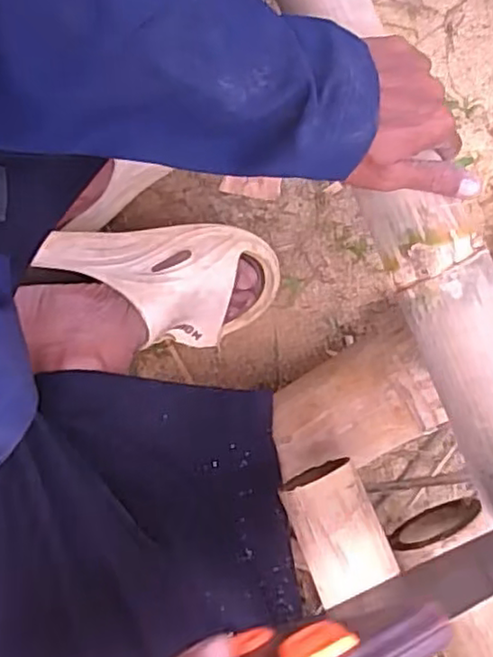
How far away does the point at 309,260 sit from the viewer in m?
0.650

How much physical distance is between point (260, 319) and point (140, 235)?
0.460 feet

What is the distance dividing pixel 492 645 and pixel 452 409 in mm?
196

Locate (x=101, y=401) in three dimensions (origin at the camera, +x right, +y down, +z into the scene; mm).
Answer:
(-108, 51, 528)

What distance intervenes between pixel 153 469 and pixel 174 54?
12.74 inches

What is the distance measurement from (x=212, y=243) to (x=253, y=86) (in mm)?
254

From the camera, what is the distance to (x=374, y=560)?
0.454 meters

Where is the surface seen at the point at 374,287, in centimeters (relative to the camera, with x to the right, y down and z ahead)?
(12.6, -4.3, 63.7)

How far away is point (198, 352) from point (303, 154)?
314 millimetres

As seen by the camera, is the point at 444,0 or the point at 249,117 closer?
the point at 249,117

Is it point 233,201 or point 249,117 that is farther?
point 233,201

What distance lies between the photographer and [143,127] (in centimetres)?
36.1

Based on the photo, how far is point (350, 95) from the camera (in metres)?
0.384

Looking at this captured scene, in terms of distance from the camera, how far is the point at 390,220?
0.419m

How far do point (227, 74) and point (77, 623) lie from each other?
337 mm

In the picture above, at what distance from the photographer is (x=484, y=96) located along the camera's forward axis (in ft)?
2.055

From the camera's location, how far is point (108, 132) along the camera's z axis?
1.174 ft

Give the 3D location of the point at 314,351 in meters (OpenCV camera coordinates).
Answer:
(0.069, 0.018, 0.654)

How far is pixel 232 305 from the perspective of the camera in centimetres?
62.8

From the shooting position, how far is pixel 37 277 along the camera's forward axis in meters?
0.570
